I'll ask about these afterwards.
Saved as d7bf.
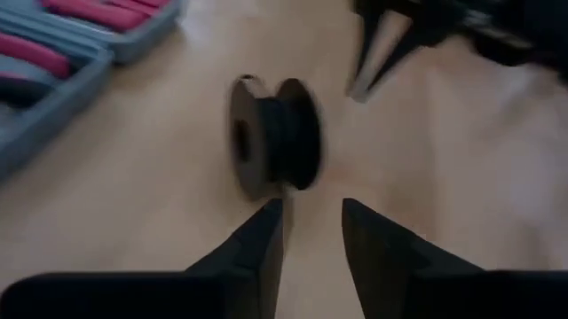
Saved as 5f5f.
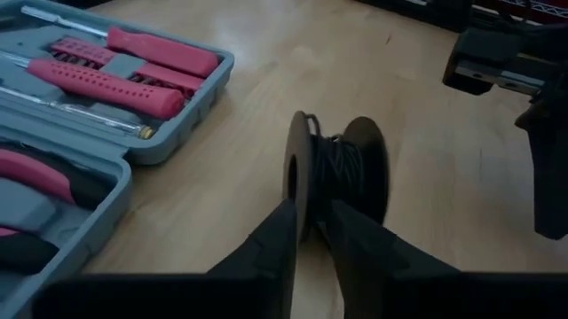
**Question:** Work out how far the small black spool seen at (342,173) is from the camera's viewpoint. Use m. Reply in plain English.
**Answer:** The photo places the small black spool seen at (342,173) at a depth of 0.123 m.

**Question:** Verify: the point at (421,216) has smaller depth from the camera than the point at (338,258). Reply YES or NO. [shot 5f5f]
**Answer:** NO

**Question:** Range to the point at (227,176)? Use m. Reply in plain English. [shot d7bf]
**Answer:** The distance between the lens and the point at (227,176) is 0.188 m.

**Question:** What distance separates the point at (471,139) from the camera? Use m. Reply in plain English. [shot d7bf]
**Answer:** The point at (471,139) sits 0.291 m from the camera.

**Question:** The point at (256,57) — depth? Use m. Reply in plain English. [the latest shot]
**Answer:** Relative to the camera, the point at (256,57) sits at a depth of 0.288 m.

